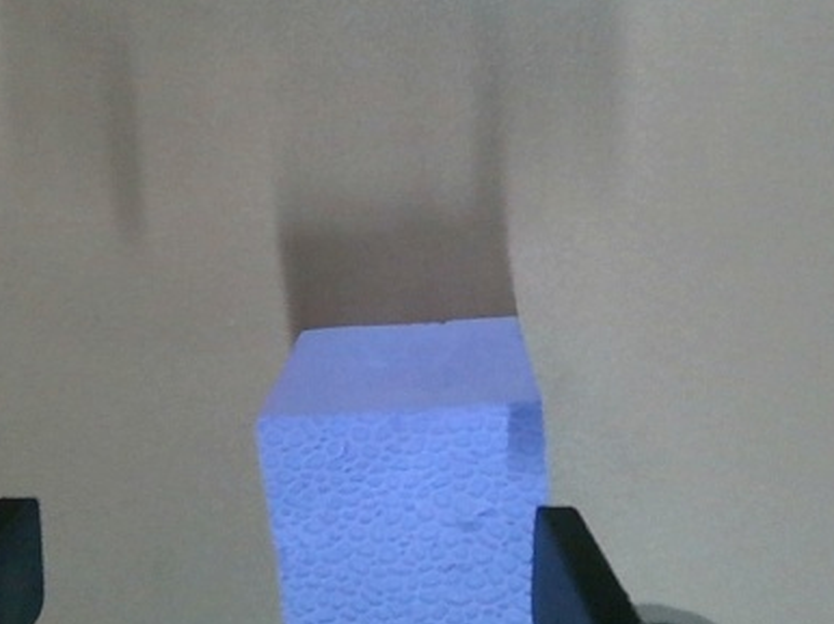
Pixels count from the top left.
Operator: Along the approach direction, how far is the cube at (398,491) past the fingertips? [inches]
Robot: 0.3 in.
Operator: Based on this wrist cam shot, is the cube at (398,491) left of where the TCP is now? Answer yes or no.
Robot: No.
